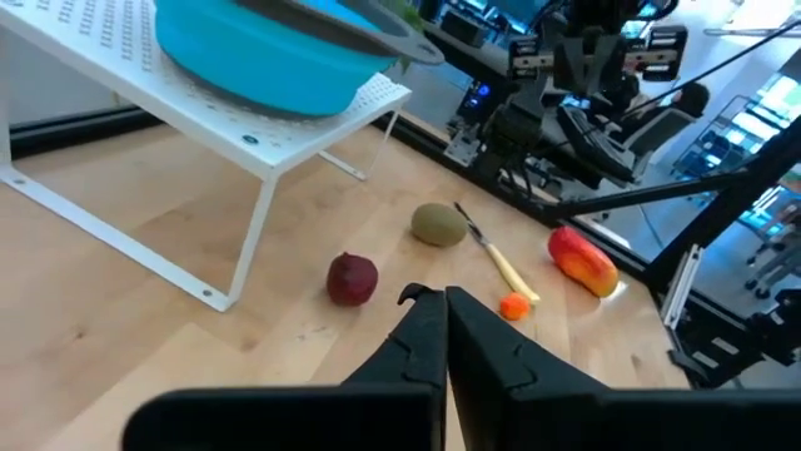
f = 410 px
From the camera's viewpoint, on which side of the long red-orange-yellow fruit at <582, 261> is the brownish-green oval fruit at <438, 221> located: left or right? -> Left.
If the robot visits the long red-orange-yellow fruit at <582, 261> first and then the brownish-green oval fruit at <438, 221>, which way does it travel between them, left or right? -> Left.
